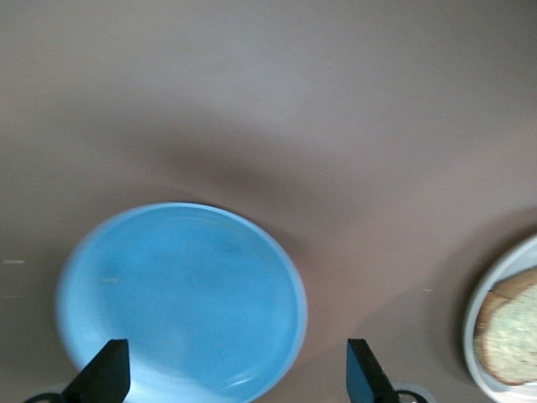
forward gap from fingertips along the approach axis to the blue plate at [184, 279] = 15.6 cm.
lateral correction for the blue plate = Left.
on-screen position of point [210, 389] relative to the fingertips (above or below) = Below.
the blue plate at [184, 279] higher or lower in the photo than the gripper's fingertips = Higher.
